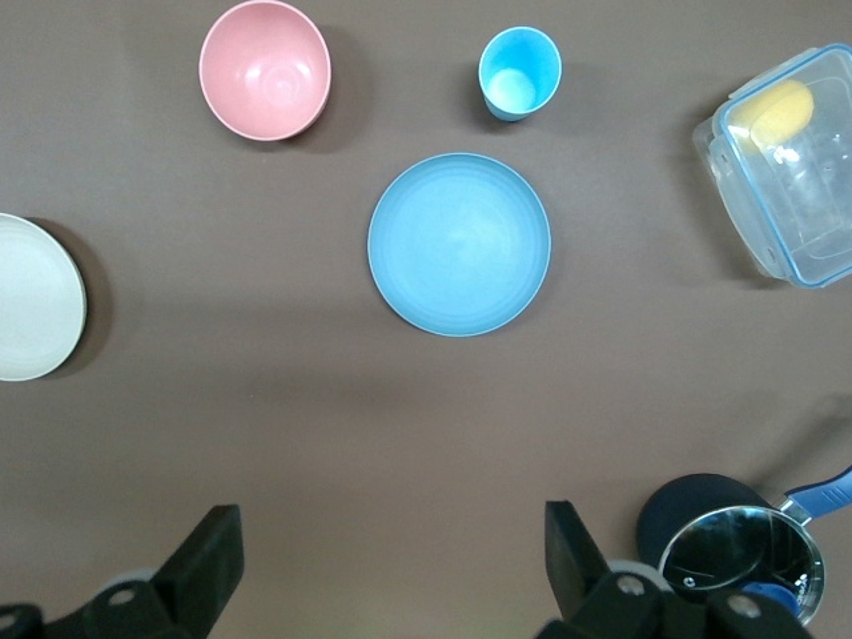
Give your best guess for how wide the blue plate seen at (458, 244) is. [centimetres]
20.7 cm
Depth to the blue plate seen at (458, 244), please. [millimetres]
585 mm
